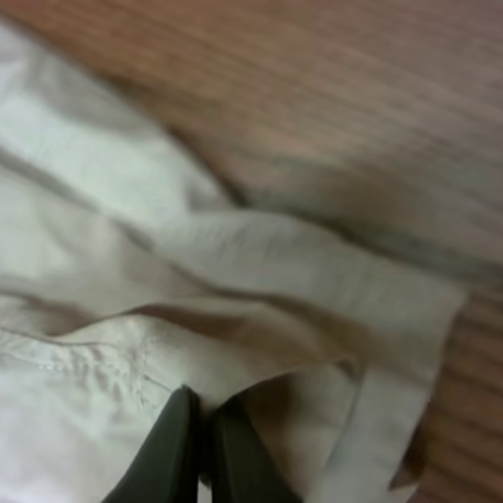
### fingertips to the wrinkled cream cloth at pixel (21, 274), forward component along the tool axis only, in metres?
That'd be 0.086 m.

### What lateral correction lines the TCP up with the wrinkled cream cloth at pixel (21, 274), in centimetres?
Roughly 7.2 cm to the left for the wrinkled cream cloth at pixel (21, 274).

